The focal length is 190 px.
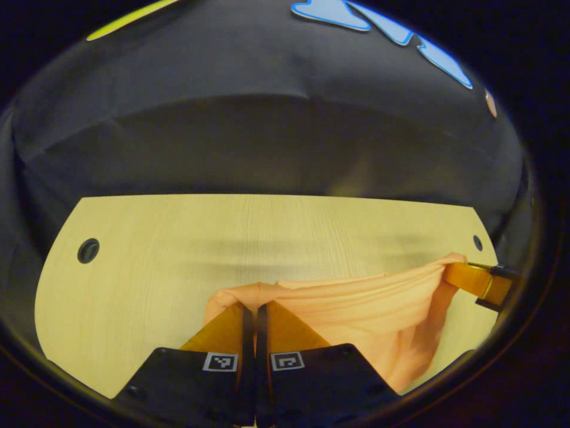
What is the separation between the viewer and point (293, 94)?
0.22 m

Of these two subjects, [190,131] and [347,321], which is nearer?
[347,321]

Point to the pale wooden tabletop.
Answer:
(158, 261)

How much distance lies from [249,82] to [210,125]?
9.6 cm

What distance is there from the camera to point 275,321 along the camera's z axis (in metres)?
0.11

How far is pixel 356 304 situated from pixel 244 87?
1.203 ft

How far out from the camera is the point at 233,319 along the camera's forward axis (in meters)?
0.10

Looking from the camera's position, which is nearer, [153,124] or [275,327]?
[275,327]

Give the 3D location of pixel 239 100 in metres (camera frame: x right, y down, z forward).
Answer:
(-0.057, -0.185, 0.220)

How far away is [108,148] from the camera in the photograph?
227 mm

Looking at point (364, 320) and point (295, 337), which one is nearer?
point (295, 337)

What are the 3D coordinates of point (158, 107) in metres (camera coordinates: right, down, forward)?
(-0.188, -0.196, 0.203)

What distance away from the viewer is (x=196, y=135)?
250 mm

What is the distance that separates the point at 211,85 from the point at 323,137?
0.19 metres

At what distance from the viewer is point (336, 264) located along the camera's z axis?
0.879 ft

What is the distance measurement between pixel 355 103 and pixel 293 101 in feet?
0.31

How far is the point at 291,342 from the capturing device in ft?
0.27

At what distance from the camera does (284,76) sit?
199 mm
